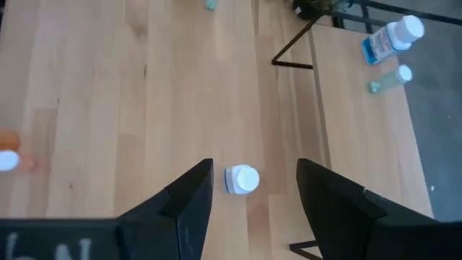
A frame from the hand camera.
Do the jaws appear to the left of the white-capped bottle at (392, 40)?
yes
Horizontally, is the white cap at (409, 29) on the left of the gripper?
no
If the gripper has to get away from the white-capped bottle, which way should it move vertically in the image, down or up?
down
